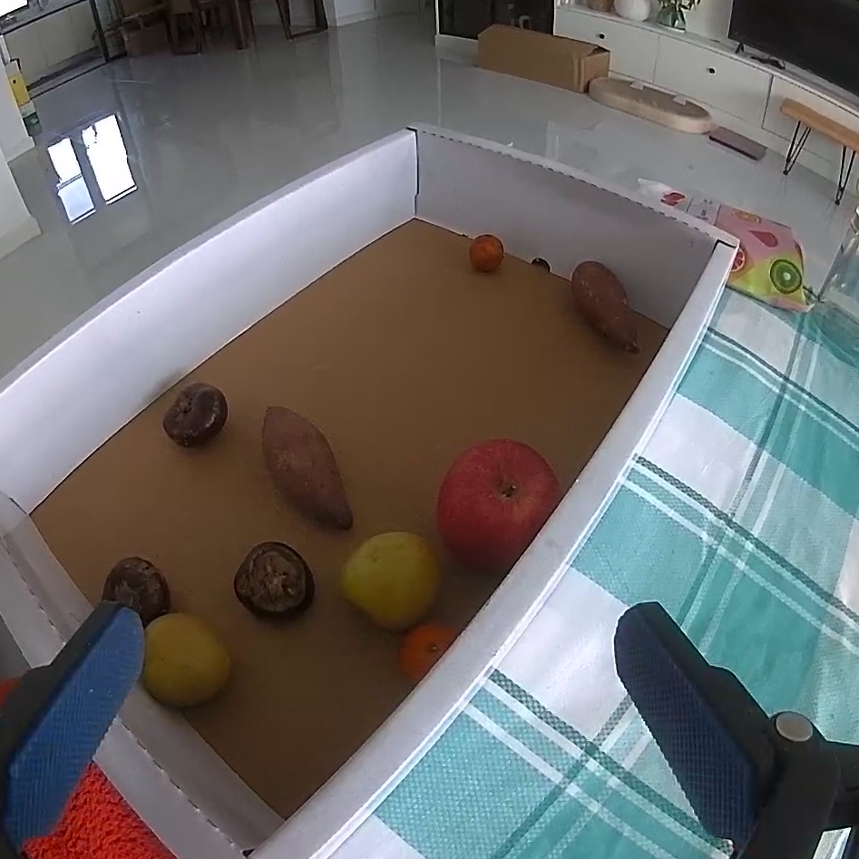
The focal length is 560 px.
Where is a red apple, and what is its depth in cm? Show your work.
Position in the image: (501, 491)
Endpoints: (453, 555), (530, 448)
Apparent span = √((530 − 453)² + (555 − 448)²) = 132 px
Physical span ≈ 6.8 cm
Depth = focal length × physical span ÷ apparent span = 560 × 6.8 ÷ 132 = 28.8 cm
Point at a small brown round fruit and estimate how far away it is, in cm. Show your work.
Position in the image: (274, 576)
Endpoints: (245, 558), (306, 607)
Apparent span = √((306 − 245)² + (607 − 558)²) = 78 px
Physical span ≈ 4.2 cm
Depth = focal length × physical span ÷ apparent span = 560 × 4.2 ÷ 78 = 30.2 cm
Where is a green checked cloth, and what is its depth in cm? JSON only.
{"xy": [823, 527], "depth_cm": 29.6}
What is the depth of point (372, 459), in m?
0.354
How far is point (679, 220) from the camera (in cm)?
34.3
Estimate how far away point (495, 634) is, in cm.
18.9
